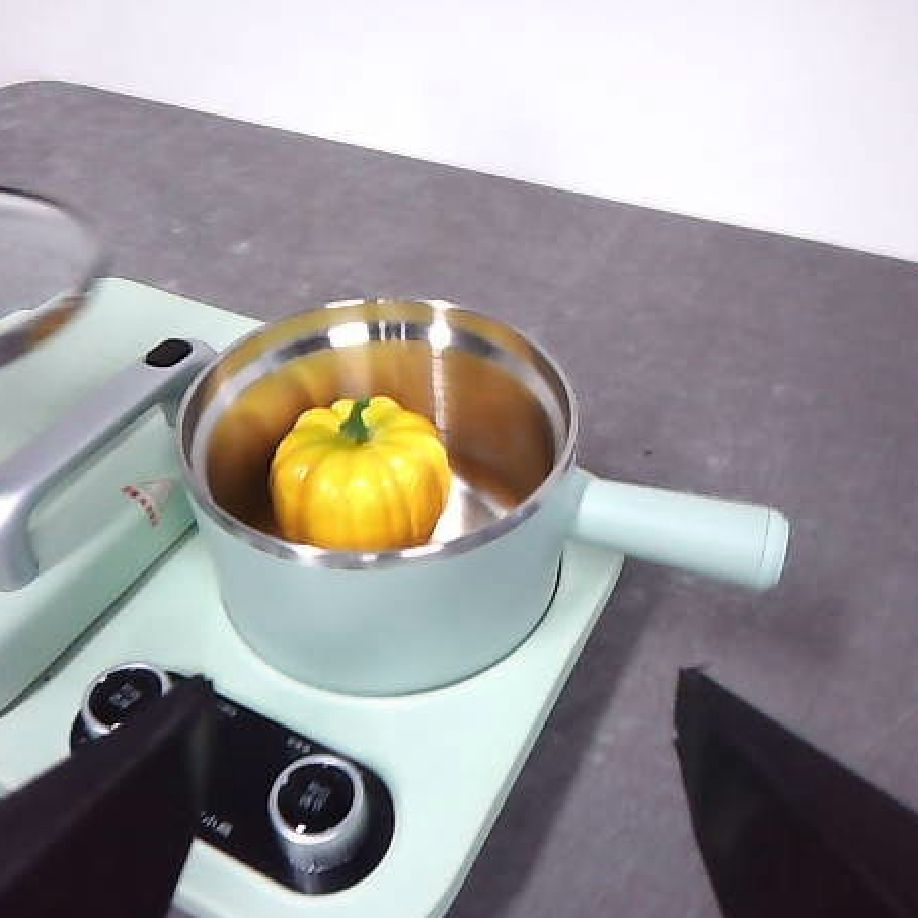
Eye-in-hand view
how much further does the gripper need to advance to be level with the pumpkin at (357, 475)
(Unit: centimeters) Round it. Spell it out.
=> Twenty-five centimetres
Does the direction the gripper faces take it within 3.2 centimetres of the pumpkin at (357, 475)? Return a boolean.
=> False
